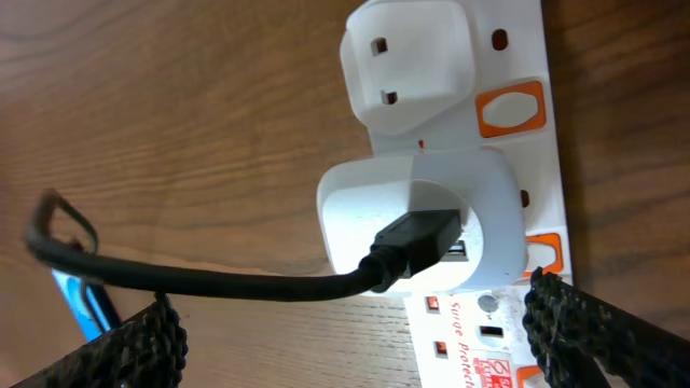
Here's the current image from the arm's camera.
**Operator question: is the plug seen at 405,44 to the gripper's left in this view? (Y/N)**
N

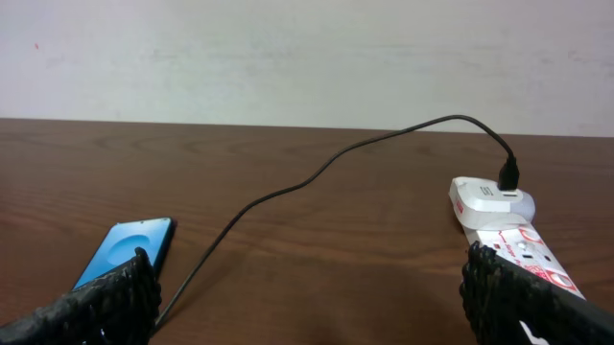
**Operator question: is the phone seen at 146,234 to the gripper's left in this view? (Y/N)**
Y

